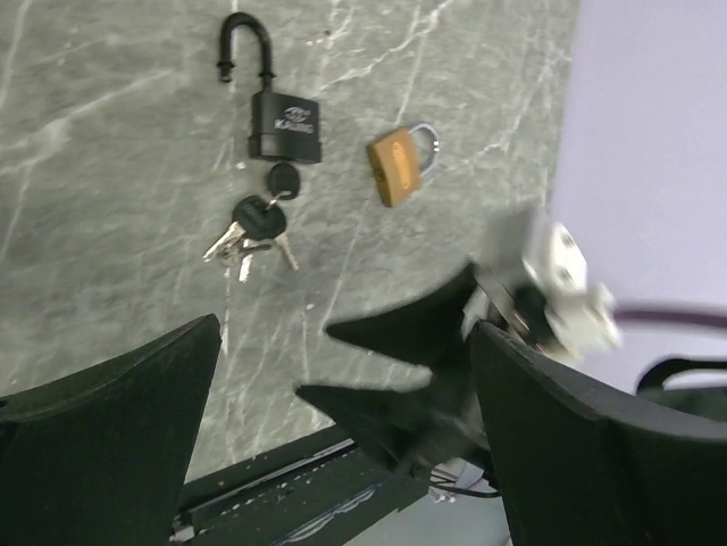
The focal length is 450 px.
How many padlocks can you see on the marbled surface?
I can see two padlocks.
Is the small brass padlock at pixel [400, 167] less than 20 cm from where the fingers end? Answer yes or no.
no
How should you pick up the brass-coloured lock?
I should close my fingers gently around the sides of its solid body and lift it straight up.
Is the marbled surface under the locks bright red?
No, the marbled surface is grey with pale veins.
